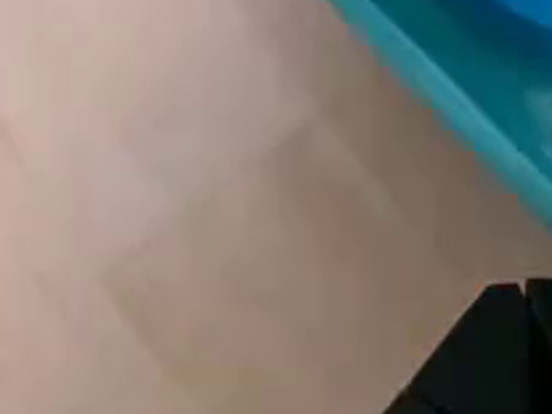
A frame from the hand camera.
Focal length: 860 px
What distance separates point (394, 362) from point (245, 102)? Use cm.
Roughly 5.3 cm.
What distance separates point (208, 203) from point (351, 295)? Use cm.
Roughly 3.0 cm.
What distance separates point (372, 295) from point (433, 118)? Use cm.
Roughly 3.3 cm.
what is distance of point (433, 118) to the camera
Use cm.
Estimated at 15.1 cm.
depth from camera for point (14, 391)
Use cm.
The depth is 15.6 cm.
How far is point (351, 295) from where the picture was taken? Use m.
I'd say 0.152 m.
